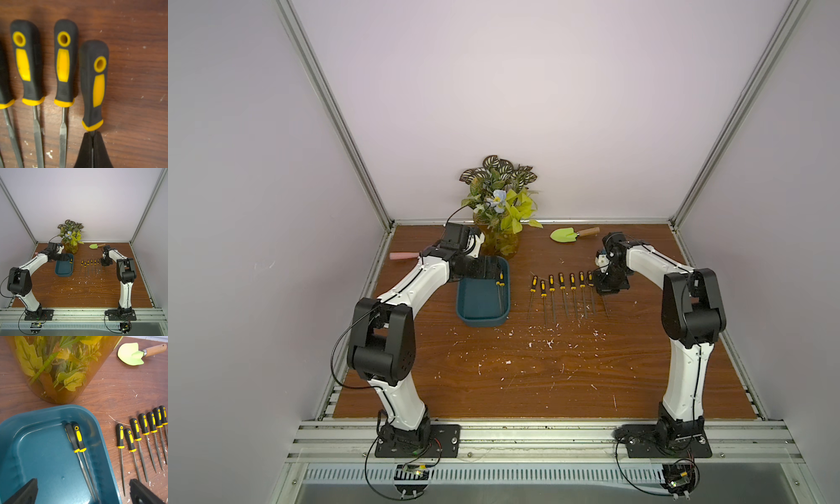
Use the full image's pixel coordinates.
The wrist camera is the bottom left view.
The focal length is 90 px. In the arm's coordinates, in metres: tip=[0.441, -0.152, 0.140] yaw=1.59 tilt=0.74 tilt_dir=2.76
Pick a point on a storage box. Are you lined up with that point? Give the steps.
Storage box: at (42, 452)
Where the gripper would land, going straight down: (64, 462)
Error right in the image ≈ -0.047 m
Error up in the image ≈ 0.021 m
Image right, in the arm's axes = (cos(yaw), sin(yaw)) = (cos(1.59), sin(1.59)) = (-0.019, 1.000)
Image up, in the arm's axes = (-sin(yaw), cos(yaw)) = (-1.000, -0.019)
Move = error right × image right + error up × image up = -0.047 × (-0.019, 1.000) + 0.021 × (-1.000, -0.019) = (-0.020, -0.047) m
New position = tip + move = (0.441, -0.152) + (-0.020, -0.047) = (0.421, -0.199) m
Length of the move = √((-0.020)² + (-0.047)²) = 0.051 m
Lined up (within 0.02 m)? 0.051 ≥ 0.02, so no
